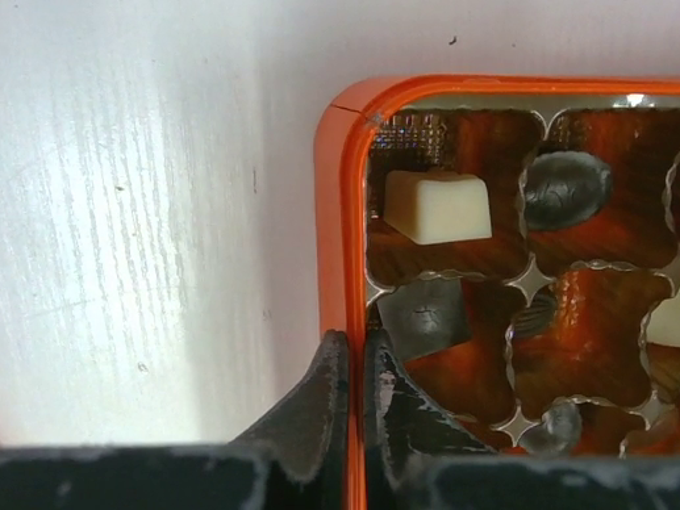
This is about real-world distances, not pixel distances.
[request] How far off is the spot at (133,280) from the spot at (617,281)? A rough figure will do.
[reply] 15 centimeters
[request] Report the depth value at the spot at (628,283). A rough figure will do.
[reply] 18 centimeters
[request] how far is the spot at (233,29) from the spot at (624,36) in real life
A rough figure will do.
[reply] 12 centimeters
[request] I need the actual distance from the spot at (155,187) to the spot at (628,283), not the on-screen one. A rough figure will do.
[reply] 15 centimeters
